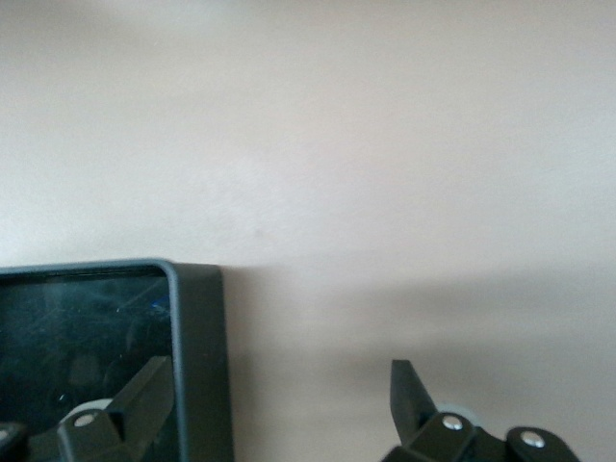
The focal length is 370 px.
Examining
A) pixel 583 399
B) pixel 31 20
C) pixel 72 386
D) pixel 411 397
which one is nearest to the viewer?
pixel 411 397

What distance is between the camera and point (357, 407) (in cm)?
29.1

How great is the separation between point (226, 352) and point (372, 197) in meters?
0.172

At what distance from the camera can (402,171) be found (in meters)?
0.299

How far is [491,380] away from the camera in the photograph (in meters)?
0.280

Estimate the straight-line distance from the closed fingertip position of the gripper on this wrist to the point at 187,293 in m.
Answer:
0.093

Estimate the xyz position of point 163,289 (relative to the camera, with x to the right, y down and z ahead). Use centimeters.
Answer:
(-12.1, 4.6, 30.4)

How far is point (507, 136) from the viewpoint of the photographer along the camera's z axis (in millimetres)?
291

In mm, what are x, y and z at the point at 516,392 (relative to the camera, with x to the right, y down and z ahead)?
(155, 120, 278)

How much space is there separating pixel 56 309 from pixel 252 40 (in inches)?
11.24

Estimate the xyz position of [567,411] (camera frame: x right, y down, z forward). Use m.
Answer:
(0.190, 0.132, 0.273)

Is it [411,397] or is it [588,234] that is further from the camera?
[588,234]

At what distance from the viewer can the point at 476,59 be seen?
0.975ft

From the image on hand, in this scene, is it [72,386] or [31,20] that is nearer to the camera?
[72,386]

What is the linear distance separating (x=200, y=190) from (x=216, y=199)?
0.016 meters

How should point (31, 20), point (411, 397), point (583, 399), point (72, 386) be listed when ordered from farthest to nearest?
point (31, 20), point (72, 386), point (583, 399), point (411, 397)

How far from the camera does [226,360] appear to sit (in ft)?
0.982

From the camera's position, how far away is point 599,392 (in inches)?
10.67

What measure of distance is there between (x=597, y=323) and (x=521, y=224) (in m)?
0.090

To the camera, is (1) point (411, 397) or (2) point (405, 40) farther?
(2) point (405, 40)

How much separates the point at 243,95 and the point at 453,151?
181mm

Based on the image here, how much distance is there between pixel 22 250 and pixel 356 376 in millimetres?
316

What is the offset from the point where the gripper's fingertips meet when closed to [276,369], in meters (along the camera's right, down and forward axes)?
(-0.017, 0.051, 0.138)

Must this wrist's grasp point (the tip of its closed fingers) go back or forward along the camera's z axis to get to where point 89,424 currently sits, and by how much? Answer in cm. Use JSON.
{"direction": "back", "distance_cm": 6.1}

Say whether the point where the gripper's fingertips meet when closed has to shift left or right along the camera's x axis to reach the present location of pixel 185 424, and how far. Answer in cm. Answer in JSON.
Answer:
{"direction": "left", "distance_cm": 6.0}

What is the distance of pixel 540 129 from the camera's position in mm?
288

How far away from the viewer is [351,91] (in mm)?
308
